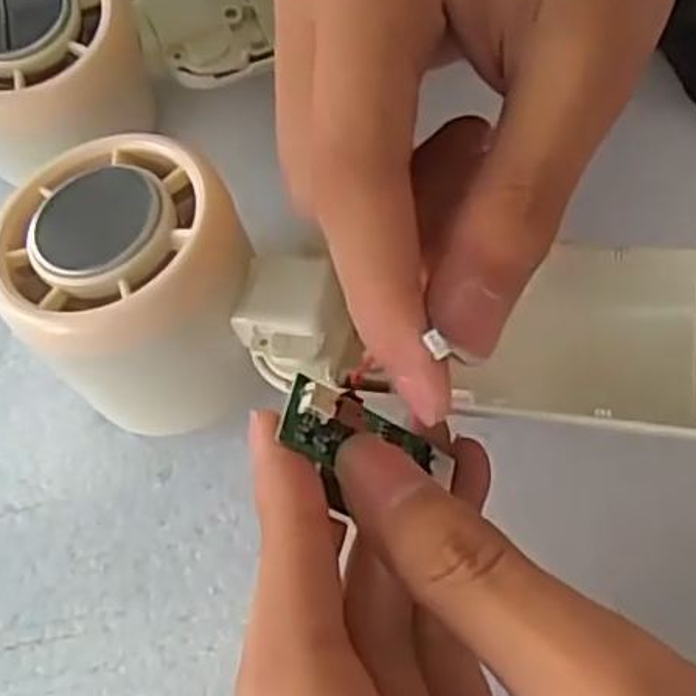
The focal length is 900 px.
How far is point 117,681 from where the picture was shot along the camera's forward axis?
21.8 cm

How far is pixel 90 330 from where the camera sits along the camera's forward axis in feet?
0.605

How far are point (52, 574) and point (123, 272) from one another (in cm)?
8.3

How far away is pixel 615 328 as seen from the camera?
189 mm

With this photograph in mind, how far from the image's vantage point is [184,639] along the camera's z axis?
0.220m

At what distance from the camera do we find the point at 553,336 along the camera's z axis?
0.189 meters

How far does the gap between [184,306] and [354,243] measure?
46 mm

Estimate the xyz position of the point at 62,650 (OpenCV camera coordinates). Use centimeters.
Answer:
(-6.7, 7.0, 22.0)

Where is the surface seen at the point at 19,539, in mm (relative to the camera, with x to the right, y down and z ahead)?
(-81, 46, 229)

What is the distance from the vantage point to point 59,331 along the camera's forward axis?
18.5cm

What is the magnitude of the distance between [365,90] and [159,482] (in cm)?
12.2

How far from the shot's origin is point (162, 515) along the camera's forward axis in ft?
0.754

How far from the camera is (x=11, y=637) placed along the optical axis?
0.222 meters

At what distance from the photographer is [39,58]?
0.218m

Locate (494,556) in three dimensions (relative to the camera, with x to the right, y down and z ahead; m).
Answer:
(0.025, 0.035, 0.158)

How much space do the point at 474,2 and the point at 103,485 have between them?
14.9 cm
